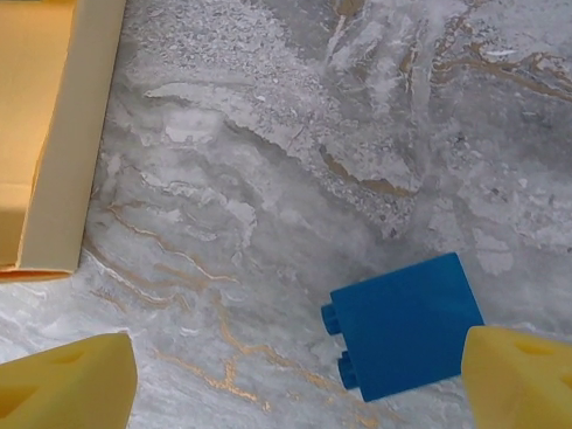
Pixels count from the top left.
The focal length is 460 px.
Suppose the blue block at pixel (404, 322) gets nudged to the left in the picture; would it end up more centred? Yes
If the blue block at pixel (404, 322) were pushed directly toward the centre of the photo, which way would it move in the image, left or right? Left
